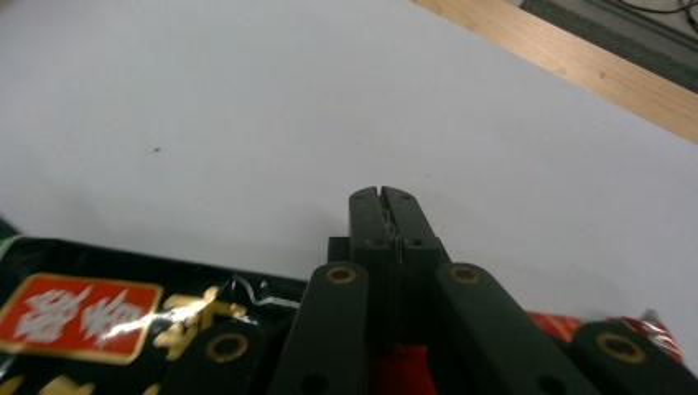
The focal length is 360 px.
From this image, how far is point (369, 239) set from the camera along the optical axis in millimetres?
80

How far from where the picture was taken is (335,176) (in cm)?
14.5

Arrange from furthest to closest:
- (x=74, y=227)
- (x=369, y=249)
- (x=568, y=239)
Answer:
(x=568, y=239) > (x=74, y=227) > (x=369, y=249)

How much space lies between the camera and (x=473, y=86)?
17.0 centimetres

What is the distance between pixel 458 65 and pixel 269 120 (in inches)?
3.78

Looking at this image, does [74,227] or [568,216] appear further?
[568,216]

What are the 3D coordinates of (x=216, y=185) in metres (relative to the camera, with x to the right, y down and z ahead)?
(-0.051, -0.005, 0.137)

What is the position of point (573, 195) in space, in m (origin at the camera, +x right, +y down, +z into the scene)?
(0.098, -0.001, 0.155)

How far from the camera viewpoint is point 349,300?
0.211ft

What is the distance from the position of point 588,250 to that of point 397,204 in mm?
102

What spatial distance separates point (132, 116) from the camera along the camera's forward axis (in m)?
0.14

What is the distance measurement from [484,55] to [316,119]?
0.09 metres

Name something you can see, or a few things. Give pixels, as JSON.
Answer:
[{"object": "packet", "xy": [84, 318]}]

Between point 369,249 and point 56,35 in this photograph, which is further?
point 56,35

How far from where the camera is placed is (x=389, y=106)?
16.0cm

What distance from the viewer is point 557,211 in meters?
0.15

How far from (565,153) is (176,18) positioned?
190 millimetres

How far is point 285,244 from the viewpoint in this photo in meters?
0.13
